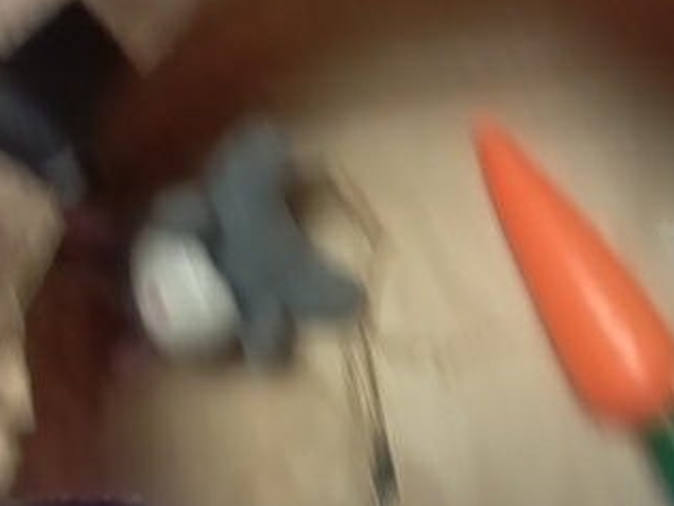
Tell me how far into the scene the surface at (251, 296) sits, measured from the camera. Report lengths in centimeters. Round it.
Roughly 20 centimeters
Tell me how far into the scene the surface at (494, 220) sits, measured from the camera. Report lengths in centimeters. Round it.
Roughly 22 centimeters
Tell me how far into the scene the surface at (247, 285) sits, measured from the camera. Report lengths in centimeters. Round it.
Roughly 20 centimeters
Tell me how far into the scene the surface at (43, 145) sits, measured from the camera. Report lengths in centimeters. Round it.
Roughly 16 centimeters
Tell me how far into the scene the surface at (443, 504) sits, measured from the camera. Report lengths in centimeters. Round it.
Roughly 20 centimeters
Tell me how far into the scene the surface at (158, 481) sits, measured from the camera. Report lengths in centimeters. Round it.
Roughly 22 centimeters
